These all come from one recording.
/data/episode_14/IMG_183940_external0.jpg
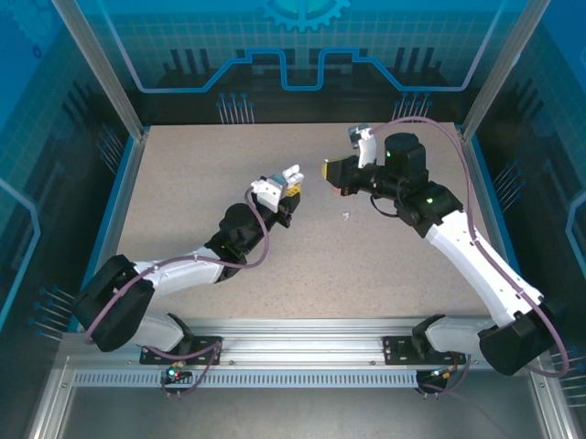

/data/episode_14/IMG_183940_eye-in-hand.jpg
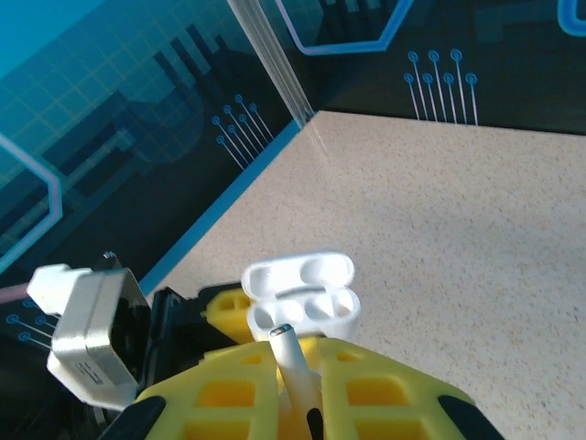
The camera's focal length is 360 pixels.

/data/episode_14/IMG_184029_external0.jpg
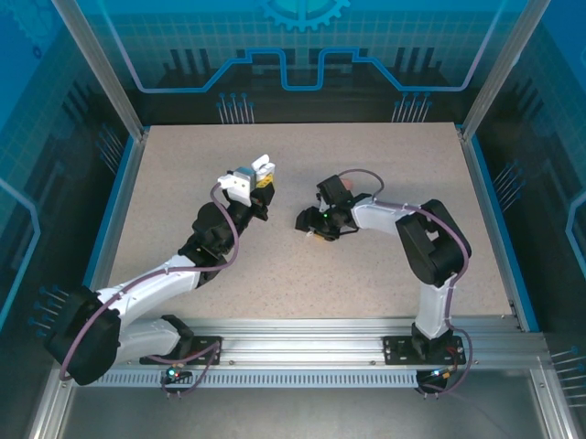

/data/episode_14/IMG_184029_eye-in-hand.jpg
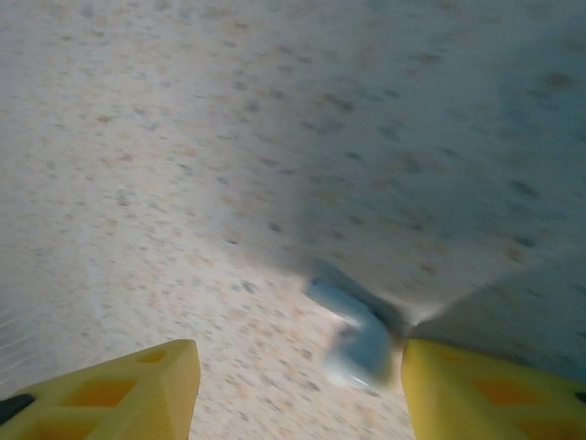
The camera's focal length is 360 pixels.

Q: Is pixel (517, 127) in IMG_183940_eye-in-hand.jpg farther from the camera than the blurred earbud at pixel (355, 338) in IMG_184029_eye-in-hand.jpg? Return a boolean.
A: True
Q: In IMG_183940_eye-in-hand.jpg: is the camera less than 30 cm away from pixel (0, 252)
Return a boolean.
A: False
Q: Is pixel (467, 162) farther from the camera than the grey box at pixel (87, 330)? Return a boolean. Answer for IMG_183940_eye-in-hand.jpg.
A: True
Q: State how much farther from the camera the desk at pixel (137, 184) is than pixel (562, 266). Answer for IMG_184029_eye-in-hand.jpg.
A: About 7.4 cm.
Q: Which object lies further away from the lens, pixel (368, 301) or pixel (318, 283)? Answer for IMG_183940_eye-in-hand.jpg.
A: Pixel (368, 301).
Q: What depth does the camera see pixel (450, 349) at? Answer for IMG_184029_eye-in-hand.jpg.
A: About 8.1 cm.
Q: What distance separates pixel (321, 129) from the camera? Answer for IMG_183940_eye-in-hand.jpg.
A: About 80.8 cm.
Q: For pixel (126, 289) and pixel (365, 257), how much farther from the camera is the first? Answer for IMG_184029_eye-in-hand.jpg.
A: About 7.9 cm.
